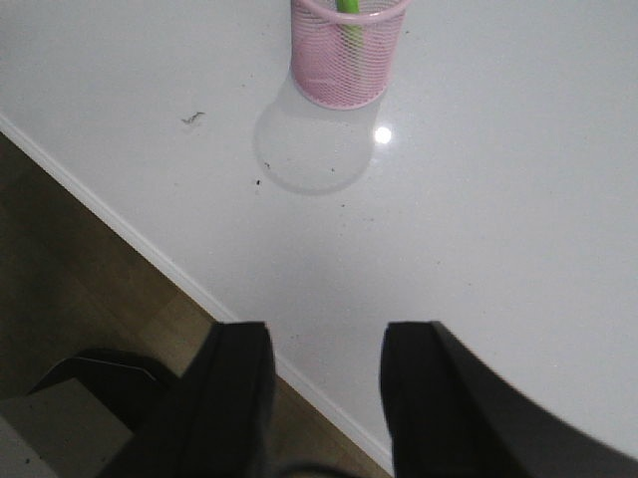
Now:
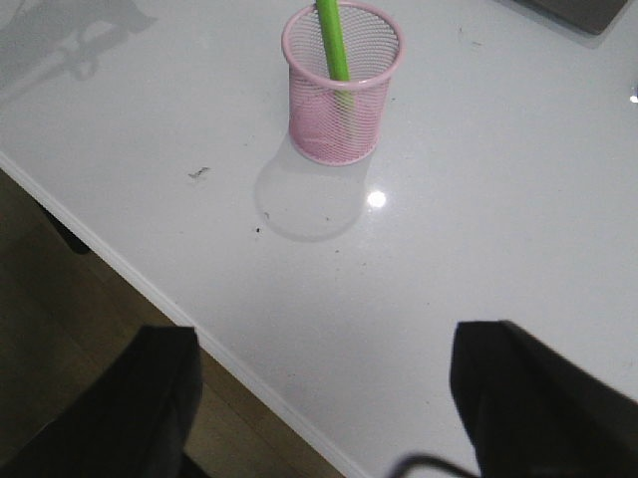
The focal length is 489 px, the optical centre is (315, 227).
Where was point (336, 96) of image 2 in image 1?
[343, 31]
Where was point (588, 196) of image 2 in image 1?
[617, 144]
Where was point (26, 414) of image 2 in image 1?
[36, 352]
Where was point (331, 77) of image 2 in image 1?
[338, 9]
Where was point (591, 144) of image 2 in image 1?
[624, 85]
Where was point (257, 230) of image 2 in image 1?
[257, 182]
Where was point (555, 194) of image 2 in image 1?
[582, 142]
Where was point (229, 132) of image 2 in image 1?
[225, 72]
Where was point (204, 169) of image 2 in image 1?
[199, 114]
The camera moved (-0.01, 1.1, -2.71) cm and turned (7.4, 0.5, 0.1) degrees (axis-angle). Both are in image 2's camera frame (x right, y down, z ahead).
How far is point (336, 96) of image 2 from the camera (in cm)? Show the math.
In image 1: (343, 31)
Lens distortion: small
Corrected for the turn = (343, 31) rotated by (-7.4, -0.5, -0.1) degrees = (337, 101)
Shift in y = 101 - 96 = 5 px, too small to triangulate
Depth: about 34.7 cm
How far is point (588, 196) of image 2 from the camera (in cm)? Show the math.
In image 1: (617, 144)
Lens distortion: small
Corrected for the turn = (617, 144) rotated by (-7.4, -0.5, -0.1) degrees = (607, 208)
Shift in x = 607 - 588 = 19 px
Pixels from centre = 607 - 315 = 292 px
Depth = (focal length * move right - pixels from centre * move ahead) / shift = (489 * (-0.01) - 292 * (-2.71)) / 19 = (-4.89 - (-791.32)) / 19 = 786.43 / 19 = 41.4 cm
